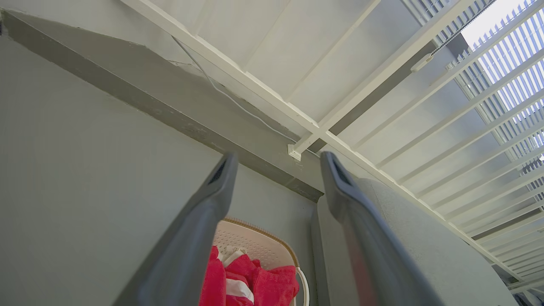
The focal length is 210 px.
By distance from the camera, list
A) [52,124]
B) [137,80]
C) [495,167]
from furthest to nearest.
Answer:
[495,167] → [137,80] → [52,124]

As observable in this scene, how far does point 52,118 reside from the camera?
485 mm

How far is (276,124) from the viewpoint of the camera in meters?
1.027

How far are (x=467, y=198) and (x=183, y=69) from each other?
1.661 meters

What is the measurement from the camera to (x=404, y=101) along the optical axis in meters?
0.991

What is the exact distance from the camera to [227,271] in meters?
0.471

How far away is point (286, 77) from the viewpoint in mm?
977

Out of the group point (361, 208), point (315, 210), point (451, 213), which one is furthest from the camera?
point (451, 213)

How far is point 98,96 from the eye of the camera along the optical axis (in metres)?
0.603

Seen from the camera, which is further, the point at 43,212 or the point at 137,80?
the point at 137,80

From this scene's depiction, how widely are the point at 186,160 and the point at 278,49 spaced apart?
23.71 inches

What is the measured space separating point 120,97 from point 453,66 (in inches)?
47.59

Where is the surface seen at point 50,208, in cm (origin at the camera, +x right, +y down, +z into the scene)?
(-43.8, 12.5, 38.7)

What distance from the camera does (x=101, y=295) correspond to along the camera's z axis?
0.359m

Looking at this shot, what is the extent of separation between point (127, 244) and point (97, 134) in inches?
11.86

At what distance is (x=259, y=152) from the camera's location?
0.805 meters

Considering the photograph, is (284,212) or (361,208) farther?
(284,212)

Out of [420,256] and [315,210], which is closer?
[420,256]

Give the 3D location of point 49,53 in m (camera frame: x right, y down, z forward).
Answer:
(-0.629, -0.262, 0.548)

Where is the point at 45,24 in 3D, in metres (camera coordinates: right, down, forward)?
(-0.636, -0.343, 0.537)

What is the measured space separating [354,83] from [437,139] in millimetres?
623

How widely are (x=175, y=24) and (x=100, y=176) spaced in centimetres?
48.5

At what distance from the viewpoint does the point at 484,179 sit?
3.476ft
